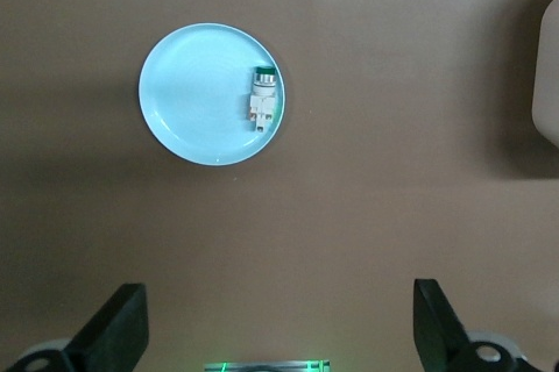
Does the blue plate surpass 9 cm in width? Return a boolean. Answer: True
Range to the blue plate? Answer: Estimated at 58.7 cm.
